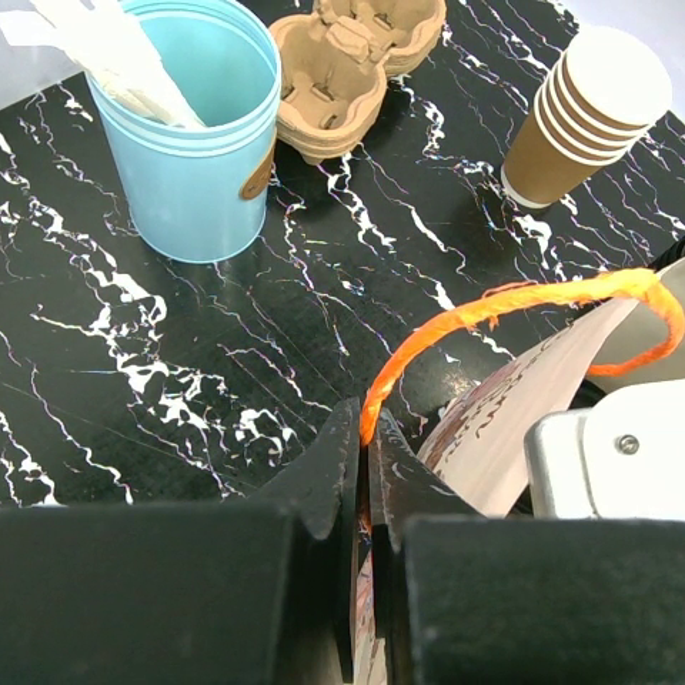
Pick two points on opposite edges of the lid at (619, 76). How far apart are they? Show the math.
True size ≈ 8.5 cm
Opposite edges: (578, 35), (659, 116)
Apparent size = √((659 − 578)² + (116 − 35)²) = 115 px
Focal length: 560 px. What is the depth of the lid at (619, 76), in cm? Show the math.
Depth = focal length × true size / apparent size = 560 × 8.5 / 115 = 41.4 cm
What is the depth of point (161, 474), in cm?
38.3
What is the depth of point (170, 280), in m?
0.425
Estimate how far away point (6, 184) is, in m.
0.417
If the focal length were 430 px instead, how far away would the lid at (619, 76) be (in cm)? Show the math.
Depth = focal length × true size / apparent size = 430 × 8.5 / 115 = 31.8 cm
